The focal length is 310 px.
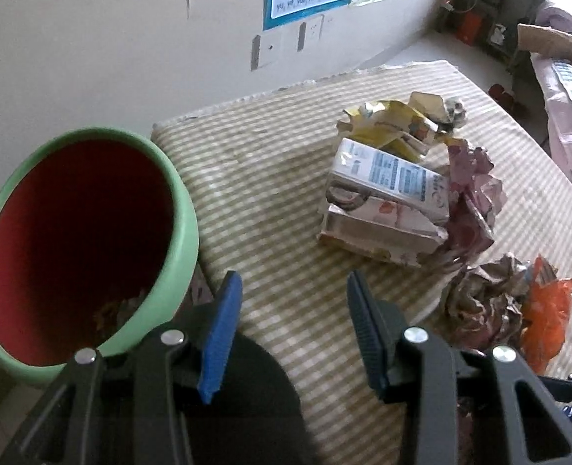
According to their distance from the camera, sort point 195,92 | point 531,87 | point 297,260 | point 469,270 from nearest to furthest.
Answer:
point 469,270 → point 297,260 → point 195,92 → point 531,87

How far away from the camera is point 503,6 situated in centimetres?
140.4

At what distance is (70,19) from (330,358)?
48.1cm

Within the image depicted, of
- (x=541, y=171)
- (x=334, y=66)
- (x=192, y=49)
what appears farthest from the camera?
(x=334, y=66)

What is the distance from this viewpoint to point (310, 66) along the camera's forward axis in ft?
2.69

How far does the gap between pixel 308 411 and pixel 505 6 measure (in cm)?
278.4

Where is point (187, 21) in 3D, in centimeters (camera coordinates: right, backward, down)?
(-17.2, -40.6, -35.3)

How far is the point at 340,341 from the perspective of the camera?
0.21 metres

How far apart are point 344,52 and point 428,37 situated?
4.081 feet

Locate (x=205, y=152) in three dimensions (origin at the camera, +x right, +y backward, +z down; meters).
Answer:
(-0.082, -0.293, -0.080)

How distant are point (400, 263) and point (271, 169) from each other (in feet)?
0.48

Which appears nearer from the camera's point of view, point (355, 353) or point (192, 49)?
point (355, 353)

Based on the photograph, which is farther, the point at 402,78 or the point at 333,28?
the point at 333,28

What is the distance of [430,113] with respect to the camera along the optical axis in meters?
0.33

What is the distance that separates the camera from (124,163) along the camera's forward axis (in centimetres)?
27.4

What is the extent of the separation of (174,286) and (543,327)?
303mm

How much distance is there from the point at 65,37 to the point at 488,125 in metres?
0.64

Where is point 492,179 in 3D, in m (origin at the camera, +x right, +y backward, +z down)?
(0.216, -0.263, -0.051)

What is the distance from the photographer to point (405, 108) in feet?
0.97

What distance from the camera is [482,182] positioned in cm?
26.4

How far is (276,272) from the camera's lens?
0.784 feet

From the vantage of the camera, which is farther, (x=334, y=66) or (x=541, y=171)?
(x=334, y=66)

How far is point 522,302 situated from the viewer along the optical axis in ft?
0.66
